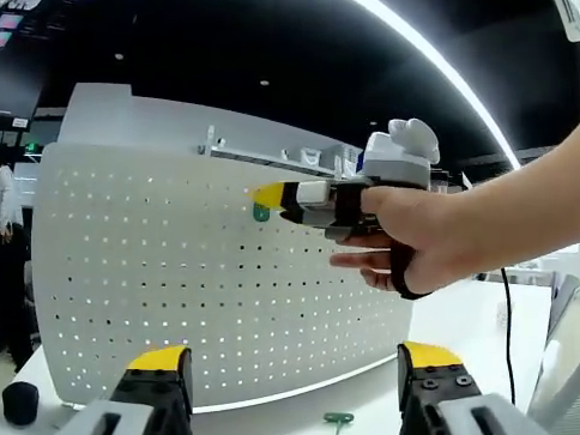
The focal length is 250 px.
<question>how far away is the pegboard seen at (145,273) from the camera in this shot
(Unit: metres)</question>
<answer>0.268 metres</answer>
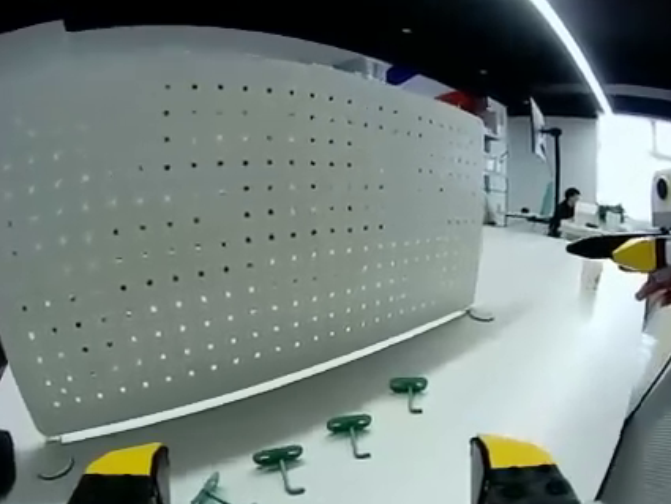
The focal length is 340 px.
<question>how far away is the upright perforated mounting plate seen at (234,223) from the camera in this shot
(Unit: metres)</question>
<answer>0.315 metres</answer>
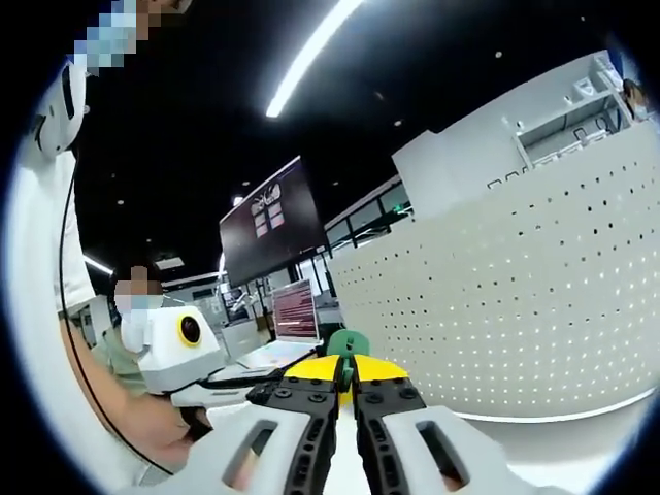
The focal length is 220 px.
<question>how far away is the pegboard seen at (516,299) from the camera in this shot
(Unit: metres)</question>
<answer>0.210 metres</answer>
